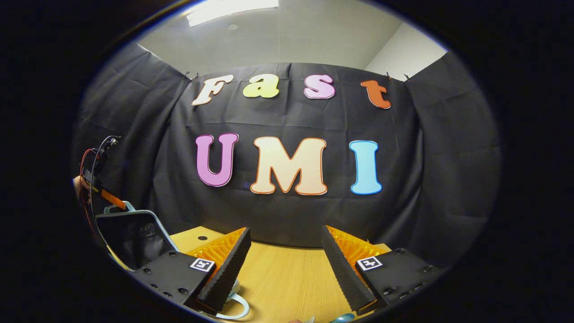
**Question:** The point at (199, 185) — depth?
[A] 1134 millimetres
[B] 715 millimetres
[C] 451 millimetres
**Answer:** [B] 715 millimetres

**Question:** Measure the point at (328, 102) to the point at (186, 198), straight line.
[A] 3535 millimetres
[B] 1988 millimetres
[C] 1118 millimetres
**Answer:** [C] 1118 millimetres

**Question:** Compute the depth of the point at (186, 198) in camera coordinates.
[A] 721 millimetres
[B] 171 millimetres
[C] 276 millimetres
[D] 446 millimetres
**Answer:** [A] 721 millimetres

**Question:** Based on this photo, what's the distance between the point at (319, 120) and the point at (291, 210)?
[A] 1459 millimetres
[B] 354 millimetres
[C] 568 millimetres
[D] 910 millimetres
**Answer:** [C] 568 millimetres

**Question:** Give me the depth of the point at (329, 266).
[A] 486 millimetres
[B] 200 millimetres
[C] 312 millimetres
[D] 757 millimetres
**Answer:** [A] 486 millimetres

